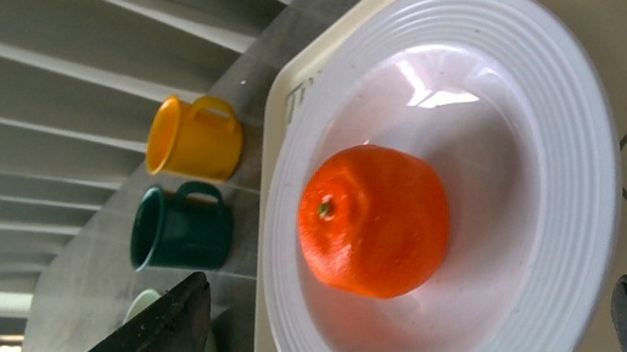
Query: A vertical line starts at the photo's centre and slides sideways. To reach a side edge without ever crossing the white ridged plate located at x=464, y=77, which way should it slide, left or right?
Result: left
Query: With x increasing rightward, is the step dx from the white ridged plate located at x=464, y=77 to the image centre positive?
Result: no
